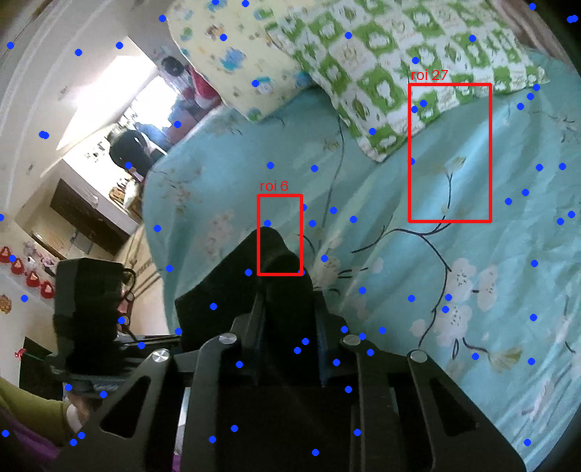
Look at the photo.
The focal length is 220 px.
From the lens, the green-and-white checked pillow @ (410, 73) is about fifteen centimetres away.
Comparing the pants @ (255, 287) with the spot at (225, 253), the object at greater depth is the spot at (225, 253).
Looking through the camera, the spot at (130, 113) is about three hundred twenty-five centimetres away.
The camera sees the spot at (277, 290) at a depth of eleven centimetres.
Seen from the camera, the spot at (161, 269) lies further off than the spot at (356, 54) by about sixteen centimetres.
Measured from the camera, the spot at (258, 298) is eleven centimetres away.
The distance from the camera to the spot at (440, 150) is fifteen centimetres.
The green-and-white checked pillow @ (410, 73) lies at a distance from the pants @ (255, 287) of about twenty-four centimetres.
